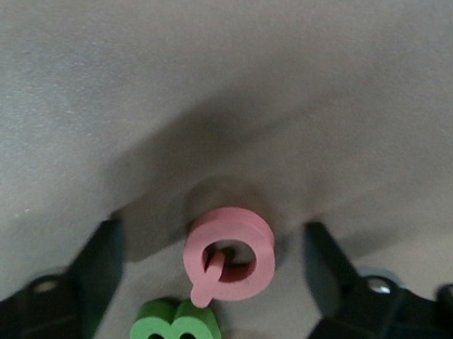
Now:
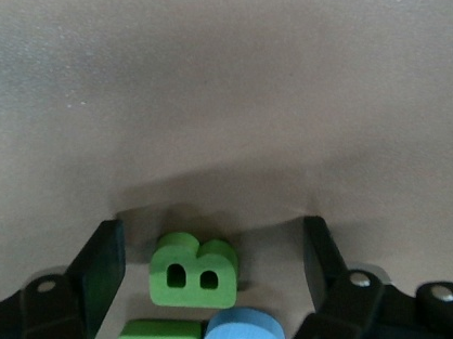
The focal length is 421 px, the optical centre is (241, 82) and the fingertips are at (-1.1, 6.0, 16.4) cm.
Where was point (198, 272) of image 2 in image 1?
[177, 335]
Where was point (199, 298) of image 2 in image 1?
out of view
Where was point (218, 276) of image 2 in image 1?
[196, 338]
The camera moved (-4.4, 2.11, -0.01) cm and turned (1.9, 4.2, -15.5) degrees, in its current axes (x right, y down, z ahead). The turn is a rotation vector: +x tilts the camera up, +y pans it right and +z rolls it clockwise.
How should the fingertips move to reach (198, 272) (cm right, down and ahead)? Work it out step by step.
Match in image 1: (177, 335)
Lens distortion: small
Without the rotation = (177, 335) rotated by (-1.9, -4.2, 15.5) degrees = (73, 328)
Shift in x = 73 - 198 = -125 px
Pixels from centre = 73 - 241 = -168 px
Depth = (focal length × move right - pixels from centre × move ahead) / shift = (421 × (-4.4) - (-168) × (-0.01)) / (-125) = (-1852.4 - 1.68) / (-125) = -1854.08 / (-125) = 14.8 cm
Right of the camera = (x - centre x) × depth / focal length = (198 - 241) × 14.8 / 421 = -1.5 cm
Down from the camera = (y - centre y) × depth / focal length = (272 - 82) × 14.8 / 421 = 6.7 cm
Offset = (right, down, depth) - fingertips = (-1.5, 6.7, 14.8) - (-1.1, 6.0, 16.4) = (-0.4, 0.7, -1.6) cm
Between the fingers? yes
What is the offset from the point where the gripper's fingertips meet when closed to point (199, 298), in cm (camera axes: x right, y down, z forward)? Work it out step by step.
Match in image 1: out of view, so can't triangulate
Depth by eye ≈ 15.0 cm
Right of the camera = (x - centre x) × depth / focal length = (199 - 241) × 15.0 / 421 = -1.5 cm
Down from the camera = (y - centre y) × depth / focal length = (298 - 82) × 15.0 / 421 = 7.7 cm
Offset = (right, down, depth) - fingertips = (-1.5, 7.7, 15.0) - (-1.1, 6.0, 16.4) = (-0.4, 1.7, -1.4) cm
Between the fingers? maybe
